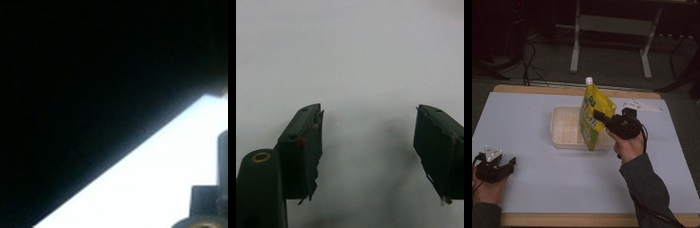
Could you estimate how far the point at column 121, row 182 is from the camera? 1.8 ft.
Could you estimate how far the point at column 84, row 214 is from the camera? 1.7 ft.
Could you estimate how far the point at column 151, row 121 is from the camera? 4.5 ft.
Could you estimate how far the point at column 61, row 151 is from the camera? 4.0 ft.
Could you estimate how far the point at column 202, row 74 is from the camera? 4.8 ft.
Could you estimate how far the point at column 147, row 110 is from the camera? 4.5 ft.
